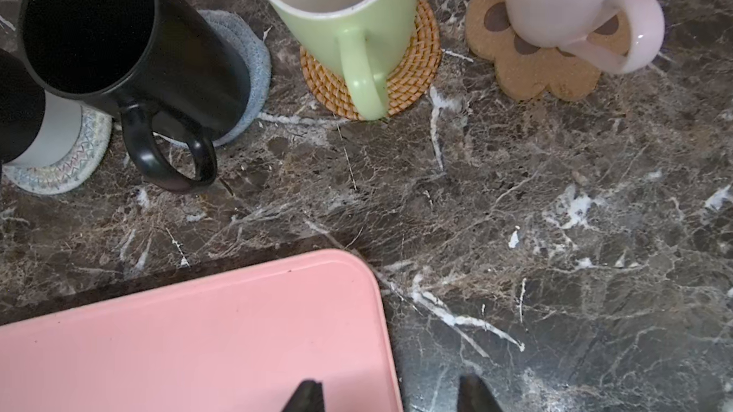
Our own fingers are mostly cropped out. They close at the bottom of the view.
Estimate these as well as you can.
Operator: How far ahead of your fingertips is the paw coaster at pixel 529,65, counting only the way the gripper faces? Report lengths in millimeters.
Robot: 207
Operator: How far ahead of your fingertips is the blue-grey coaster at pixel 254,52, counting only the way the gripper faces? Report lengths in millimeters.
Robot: 233
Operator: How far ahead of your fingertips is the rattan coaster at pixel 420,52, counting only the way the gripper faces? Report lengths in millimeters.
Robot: 221
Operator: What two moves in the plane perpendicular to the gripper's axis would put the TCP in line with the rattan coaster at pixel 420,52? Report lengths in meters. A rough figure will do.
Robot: 0.02 to the right, 0.05 up
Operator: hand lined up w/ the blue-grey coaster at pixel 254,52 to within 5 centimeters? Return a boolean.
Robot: false
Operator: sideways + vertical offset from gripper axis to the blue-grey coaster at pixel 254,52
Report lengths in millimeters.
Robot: 108 to the left, 51 up
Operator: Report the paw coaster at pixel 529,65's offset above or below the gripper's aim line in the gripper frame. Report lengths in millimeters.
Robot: 46 up
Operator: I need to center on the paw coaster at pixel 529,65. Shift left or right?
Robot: right
